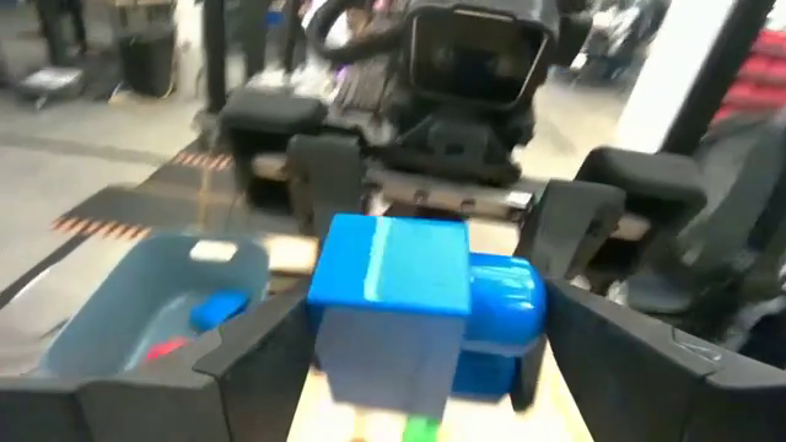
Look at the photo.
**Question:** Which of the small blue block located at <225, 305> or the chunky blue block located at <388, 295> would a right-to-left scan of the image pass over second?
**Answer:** The small blue block.

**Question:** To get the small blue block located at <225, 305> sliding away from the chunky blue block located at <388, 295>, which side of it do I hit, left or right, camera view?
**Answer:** Right.

